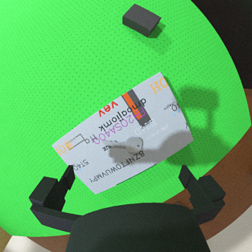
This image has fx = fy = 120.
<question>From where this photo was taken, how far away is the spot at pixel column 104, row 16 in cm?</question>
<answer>14.9</answer>
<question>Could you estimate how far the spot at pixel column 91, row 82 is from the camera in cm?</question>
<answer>17.9</answer>
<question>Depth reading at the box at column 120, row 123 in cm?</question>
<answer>16.0</answer>
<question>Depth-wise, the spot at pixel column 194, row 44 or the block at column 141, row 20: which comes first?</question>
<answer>block at column 141, row 20</answer>
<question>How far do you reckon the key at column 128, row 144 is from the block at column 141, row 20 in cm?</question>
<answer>18.3</answer>
